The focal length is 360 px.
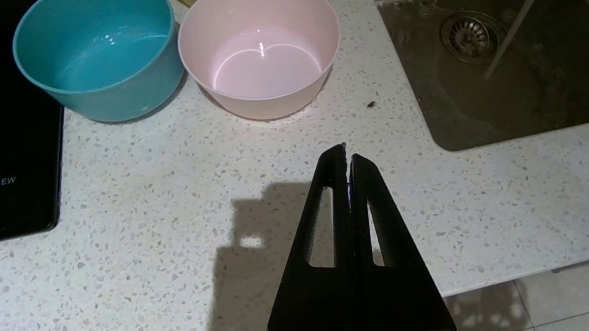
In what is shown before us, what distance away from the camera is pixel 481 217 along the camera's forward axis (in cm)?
24.8

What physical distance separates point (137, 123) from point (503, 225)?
0.282 m

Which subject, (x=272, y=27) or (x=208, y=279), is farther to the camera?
(x=272, y=27)

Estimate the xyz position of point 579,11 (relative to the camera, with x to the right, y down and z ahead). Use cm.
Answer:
(48.2, -26.0, 59.2)

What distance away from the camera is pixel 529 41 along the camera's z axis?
0.569m

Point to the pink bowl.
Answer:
[259, 43]

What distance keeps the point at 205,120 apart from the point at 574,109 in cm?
53.8

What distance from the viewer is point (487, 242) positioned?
24.0 cm

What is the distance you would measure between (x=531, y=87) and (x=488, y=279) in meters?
0.427

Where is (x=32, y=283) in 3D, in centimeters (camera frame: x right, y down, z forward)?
(-17.0, 7.7, 23.7)

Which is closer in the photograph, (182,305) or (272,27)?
(182,305)

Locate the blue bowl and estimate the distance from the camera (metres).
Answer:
(99, 43), 0.318 metres

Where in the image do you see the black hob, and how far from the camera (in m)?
(4,165), 0.271 m

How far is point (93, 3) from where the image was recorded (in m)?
0.304

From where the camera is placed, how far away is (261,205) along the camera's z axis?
0.256 m

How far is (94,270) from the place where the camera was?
240 millimetres

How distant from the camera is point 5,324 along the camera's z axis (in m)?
0.227

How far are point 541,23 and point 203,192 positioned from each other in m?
0.630

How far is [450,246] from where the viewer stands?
0.240m
